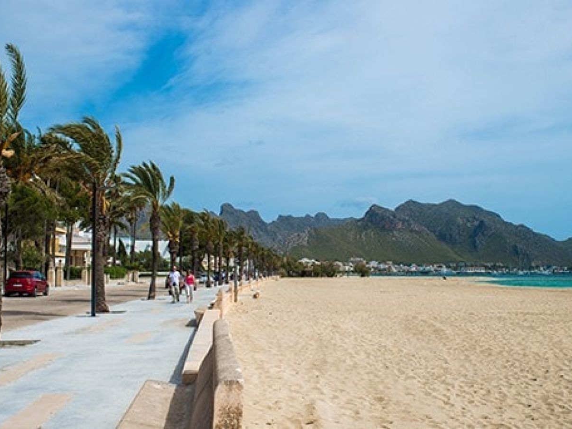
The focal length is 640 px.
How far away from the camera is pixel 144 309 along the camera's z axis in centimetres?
2427

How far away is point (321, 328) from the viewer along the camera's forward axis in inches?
795

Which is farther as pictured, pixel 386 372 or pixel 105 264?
pixel 105 264

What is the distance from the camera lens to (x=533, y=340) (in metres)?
17.7

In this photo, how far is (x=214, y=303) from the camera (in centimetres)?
1904

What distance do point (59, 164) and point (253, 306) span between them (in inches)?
548

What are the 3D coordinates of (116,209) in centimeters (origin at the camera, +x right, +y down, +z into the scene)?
(-1236, -36, 4645)

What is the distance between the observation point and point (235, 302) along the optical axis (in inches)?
1232

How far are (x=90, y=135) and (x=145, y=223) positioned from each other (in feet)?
53.7

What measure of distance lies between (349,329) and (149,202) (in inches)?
602

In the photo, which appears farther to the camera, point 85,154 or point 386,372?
point 85,154

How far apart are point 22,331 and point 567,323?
18714 mm

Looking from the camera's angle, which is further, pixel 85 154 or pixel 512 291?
pixel 512 291

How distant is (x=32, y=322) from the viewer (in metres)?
18.3

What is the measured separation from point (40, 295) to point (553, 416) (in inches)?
1231

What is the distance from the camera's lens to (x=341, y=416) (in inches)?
324

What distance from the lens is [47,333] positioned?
14931mm

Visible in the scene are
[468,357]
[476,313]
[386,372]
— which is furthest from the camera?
[476,313]

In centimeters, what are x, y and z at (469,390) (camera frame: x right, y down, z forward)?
(306, 293, 1058)

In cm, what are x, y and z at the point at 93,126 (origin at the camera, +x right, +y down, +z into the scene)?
(-639, -292, 2123)

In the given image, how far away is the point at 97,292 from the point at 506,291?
49140mm

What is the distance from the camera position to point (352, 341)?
16669 millimetres

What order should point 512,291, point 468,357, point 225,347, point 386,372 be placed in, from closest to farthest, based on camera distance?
point 225,347, point 386,372, point 468,357, point 512,291
